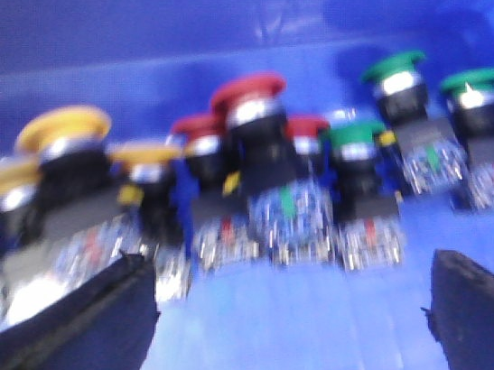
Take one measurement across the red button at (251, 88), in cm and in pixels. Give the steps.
True span ≈ 3.6 cm
Opposite edges: (211, 103), (282, 77)
Apparent span = √((282 - 211)² + (103 - 77)²) = 76 px
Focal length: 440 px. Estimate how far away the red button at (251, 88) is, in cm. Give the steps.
Distance = focal length × true span / apparent span = 440 × 3.6 / 76 = 20.8 cm
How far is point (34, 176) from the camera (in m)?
0.206
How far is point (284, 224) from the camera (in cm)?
20.1
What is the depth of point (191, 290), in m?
0.241
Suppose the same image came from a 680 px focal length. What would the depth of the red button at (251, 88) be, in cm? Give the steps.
Distance = focal length × true span / apparent span = 680 × 3.6 / 76 = 32.2 cm
